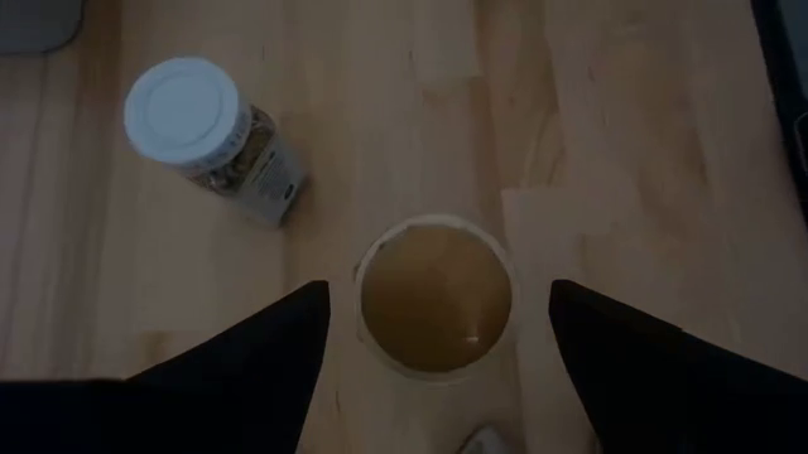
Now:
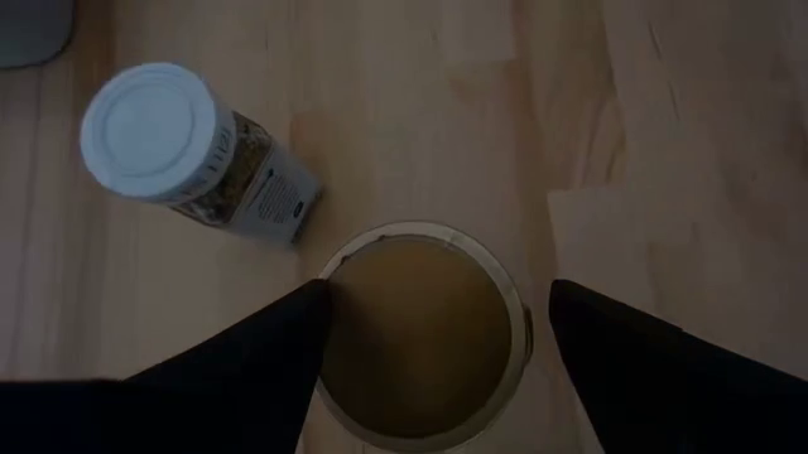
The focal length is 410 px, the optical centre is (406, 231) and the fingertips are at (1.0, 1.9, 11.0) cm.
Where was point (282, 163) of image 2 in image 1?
[280, 149]
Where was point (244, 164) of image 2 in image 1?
[253, 145]
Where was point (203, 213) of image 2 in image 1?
[217, 183]
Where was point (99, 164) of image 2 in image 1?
[139, 134]
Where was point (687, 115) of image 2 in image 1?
[613, 132]
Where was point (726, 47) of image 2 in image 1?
[644, 79]
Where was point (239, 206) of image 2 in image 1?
[245, 180]
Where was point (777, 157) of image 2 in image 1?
[678, 170]
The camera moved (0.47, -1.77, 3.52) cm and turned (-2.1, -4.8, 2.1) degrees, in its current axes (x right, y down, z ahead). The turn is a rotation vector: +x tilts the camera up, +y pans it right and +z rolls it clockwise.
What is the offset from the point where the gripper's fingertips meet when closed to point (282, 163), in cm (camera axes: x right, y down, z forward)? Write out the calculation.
In image 1: (280, 149)
Lens distortion: small
With the camera's turn undone = (280, 149) rotated by (2.1, 4.8, -2.1) degrees = (313, 139)
Shift in x = 313 - 282 = 31 px
Pixels from centre = 313 - 406 = -93 px
Depth = (focal length · move right - pixels from centre · move ahead) / shift = (410 · 0.47 - (-93) · 3.52) / 31 = (192.7 - (-327.36)) / 31 = 520.06 / 31 = 16.8 cm
Right of the camera = (x - centre x) · depth / focal length = (282 - 406) · 16.8 / 410 = -5.1 cm
Down from the camera = (y - centre y) · depth / focal length = (163 - 231) · 16.8 / 410 = -2.8 cm
Offset = (right, down, depth) - fingertips = (-5.1, -2.8, 16.8) - (1.0, 1.9, 11.0) = (-6.1, -4.7, 5.8) cm
Between the fingers? no
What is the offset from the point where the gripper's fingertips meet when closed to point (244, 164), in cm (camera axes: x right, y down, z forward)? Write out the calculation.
In image 1: (253, 145)
Lens distortion: small
With the camera's turn undone = (253, 145) rotated by (2.1, 4.8, -2.1) degrees = (287, 137)
Shift in x = 287 - 244 = 43 px
Pixels from centre = 287 - 406 = -119 px
Depth = (focal length · move right - pixels from centre · move ahead) / shift = (410 · 0.47 - (-119) · 3.52) / 43 = (192.7 - (-418.88)) / 43 = 611.58 / 43 = 14.2 cm
Right of the camera = (x - centre x) · depth / focal length = (244 - 406) · 14.2 / 410 = -5.6 cm
Down from the camera = (y - centre y) · depth / focal length = (164 - 231) · 14.2 / 410 = -2.3 cm
Offset = (right, down, depth) - fingertips = (-5.6, -2.3, 14.2) - (1.0, 1.9, 11.0) = (-6.6, -4.2, 3.2) cm
Between the fingers? no
